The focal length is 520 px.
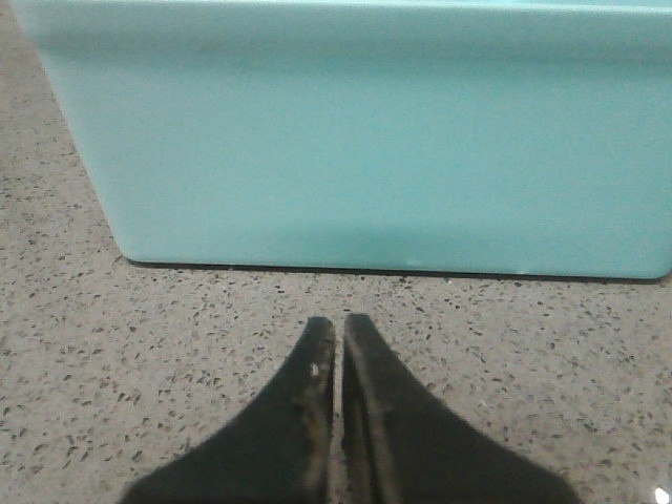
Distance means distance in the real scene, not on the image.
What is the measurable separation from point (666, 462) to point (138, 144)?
18.7cm

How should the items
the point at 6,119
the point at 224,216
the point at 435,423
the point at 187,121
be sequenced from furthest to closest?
the point at 6,119, the point at 224,216, the point at 187,121, the point at 435,423

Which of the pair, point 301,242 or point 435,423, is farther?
point 301,242

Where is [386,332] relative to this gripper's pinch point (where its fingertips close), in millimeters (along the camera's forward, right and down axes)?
(68, 18, 3)

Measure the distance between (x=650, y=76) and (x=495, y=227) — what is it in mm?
66

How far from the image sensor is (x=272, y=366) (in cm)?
17.2

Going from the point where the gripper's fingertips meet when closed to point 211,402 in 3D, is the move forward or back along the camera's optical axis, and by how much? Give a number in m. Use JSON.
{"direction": "forward", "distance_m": 0.044}

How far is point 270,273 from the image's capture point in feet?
0.688

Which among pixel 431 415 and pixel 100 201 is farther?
pixel 100 201

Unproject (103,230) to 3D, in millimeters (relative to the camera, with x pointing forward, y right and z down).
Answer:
(233, -105, 0)

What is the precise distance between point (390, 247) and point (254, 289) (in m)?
0.055

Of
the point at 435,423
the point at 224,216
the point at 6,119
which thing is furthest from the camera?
the point at 6,119

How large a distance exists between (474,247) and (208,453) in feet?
0.495

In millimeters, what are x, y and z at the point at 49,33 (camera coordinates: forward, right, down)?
(150, -83, -57)

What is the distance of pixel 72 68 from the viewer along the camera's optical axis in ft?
0.515

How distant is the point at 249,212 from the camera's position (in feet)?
0.619

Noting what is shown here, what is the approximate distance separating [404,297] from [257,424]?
13.6cm

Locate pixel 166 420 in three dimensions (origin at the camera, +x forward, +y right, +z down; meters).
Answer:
(0.155, -0.051, 0.056)

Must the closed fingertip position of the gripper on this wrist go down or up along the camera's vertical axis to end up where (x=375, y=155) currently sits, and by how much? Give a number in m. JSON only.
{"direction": "up", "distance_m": 0.058}

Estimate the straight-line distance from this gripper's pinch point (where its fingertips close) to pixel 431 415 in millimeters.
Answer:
47

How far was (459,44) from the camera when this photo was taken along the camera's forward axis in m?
0.148

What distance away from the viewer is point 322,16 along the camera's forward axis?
0.473ft

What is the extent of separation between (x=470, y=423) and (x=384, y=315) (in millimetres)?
49

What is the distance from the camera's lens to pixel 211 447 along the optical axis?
6.3 cm

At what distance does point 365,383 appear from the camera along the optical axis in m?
0.081

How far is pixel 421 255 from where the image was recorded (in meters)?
0.199

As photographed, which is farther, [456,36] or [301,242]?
[301,242]
